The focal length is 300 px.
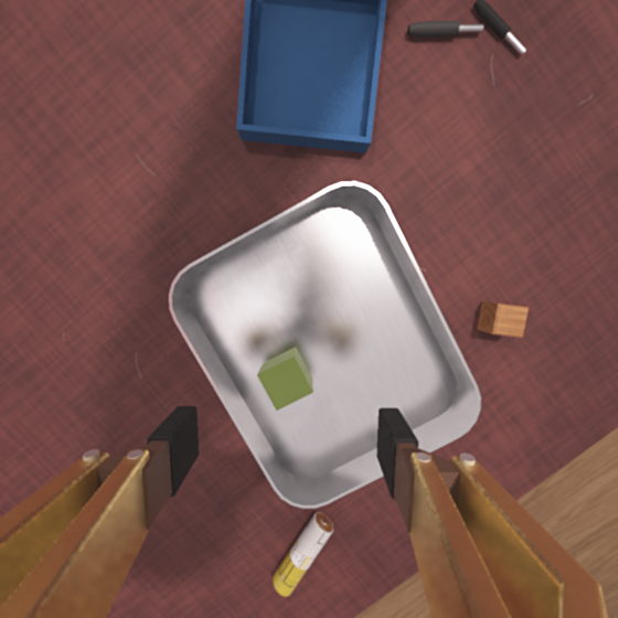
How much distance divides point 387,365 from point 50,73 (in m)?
0.327

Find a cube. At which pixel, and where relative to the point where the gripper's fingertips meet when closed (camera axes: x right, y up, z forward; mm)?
(286, 379), offset (-5, 11, 64)

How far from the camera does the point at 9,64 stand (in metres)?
0.216

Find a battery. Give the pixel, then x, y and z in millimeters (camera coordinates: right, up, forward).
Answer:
(302, 554), at (-5, -193, 238)

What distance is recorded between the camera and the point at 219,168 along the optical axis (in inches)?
8.83

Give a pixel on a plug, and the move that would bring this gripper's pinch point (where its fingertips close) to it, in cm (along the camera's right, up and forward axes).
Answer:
(440, 29), offset (10.1, 25.1, 6.4)

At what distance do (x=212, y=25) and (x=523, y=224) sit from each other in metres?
0.268

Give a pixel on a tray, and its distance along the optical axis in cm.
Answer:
[342, 332], 23.4 cm

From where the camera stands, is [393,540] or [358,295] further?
[393,540]

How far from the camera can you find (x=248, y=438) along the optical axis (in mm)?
214

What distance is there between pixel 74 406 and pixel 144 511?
193 millimetres

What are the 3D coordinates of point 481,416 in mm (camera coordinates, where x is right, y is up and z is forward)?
(140, -87, 245)

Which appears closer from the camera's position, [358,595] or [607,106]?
[607,106]

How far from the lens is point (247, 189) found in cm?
22.6

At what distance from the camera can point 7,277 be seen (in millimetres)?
232

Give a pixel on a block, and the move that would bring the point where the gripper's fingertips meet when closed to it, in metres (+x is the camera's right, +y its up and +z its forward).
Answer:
(502, 319), offset (0.147, 0.051, 0.070)

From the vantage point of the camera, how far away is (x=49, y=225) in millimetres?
228

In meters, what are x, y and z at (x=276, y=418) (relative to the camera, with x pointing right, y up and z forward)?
(-0.026, -0.087, 0.241)

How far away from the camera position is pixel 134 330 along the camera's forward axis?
9.31 inches

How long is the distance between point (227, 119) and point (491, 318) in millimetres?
240

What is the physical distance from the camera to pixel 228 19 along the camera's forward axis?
0.214 meters
